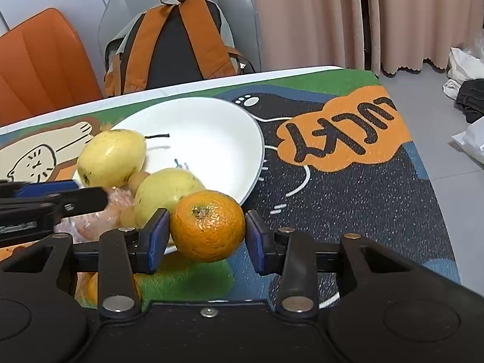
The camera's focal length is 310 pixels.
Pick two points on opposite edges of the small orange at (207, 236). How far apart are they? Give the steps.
True span ≈ 3.3 cm
Endpoints: (207, 190), (207, 262)
Span in the image = 262 - 190 = 72 px
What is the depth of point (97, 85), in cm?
105.1
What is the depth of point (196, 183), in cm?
22.9
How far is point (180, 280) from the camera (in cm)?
23.6
